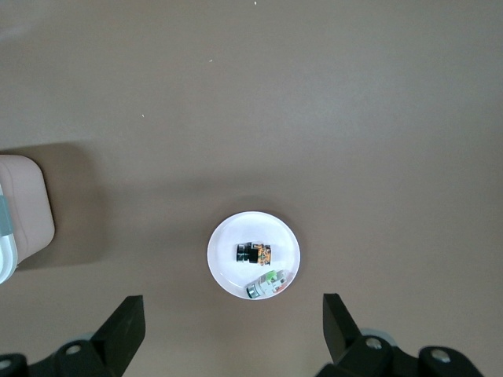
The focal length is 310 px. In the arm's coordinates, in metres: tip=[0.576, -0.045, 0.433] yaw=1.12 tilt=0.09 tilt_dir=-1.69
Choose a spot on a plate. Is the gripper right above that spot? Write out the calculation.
Plate: pixel (261, 228)
Where the gripper would land: (265, 187)
Error right in the image ≈ -0.008 m
Error up in the image ≈ -0.080 m
Image right, in the arm's axes = (cos(yaw), sin(yaw)) = (cos(1.12), sin(1.12)) = (0.436, 0.900)
Image up, in the arm's axes = (-sin(yaw), cos(yaw)) = (-0.900, 0.436)
Move = error right × image right + error up × image up = -0.008 × (0.436, 0.900) + (-0.080) × (-0.900, 0.436) = (0.069, -0.042) m
Target = tip + move = (0.576, -0.045) + (0.069, -0.042) = (0.645, -0.087) m
Length of the move = √(0.069² + (-0.042)²) = 0.081 m
Lined up (within 0.02 m)? 0.081 ≥ 0.02, so no
